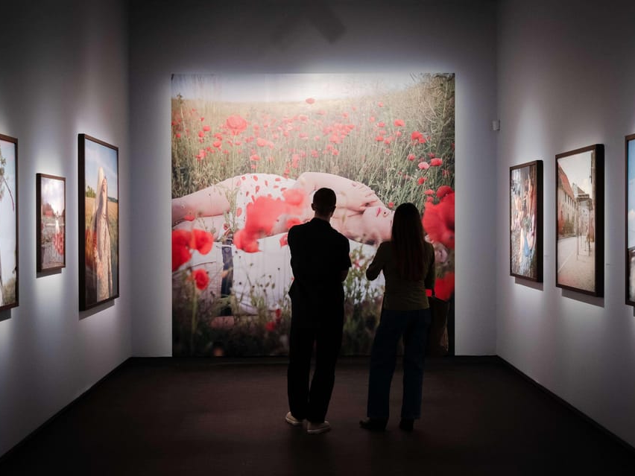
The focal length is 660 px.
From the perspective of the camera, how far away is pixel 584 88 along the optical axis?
513cm

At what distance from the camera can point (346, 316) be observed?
743cm

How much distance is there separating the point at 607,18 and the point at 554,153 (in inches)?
53.6

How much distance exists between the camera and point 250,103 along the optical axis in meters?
7.44

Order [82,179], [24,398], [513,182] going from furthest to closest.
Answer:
[513,182] → [82,179] → [24,398]

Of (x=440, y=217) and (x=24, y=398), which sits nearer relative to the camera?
(x=24, y=398)

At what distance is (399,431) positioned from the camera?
16.1ft

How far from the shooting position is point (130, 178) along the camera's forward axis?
744 cm

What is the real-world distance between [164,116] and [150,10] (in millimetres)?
1195

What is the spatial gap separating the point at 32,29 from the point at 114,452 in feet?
9.97

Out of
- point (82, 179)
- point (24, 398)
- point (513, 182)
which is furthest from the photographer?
point (513, 182)

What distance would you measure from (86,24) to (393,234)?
3.44 m

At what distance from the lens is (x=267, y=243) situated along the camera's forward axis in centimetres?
742

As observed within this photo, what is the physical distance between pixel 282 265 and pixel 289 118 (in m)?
1.65

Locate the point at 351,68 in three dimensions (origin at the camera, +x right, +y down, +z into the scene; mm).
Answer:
(384, -1922, 7493)

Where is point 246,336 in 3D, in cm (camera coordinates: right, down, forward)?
(-80, 110, 744)

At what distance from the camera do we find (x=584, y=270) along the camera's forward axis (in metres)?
5.08

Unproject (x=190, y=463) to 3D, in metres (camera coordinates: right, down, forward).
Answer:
(-0.82, 1.45, 4.28)

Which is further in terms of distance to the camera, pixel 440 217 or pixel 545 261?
pixel 440 217

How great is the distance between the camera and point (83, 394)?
587 centimetres

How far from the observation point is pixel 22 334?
15.2ft

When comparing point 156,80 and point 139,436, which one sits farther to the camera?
point 156,80

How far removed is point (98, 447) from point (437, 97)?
506 cm
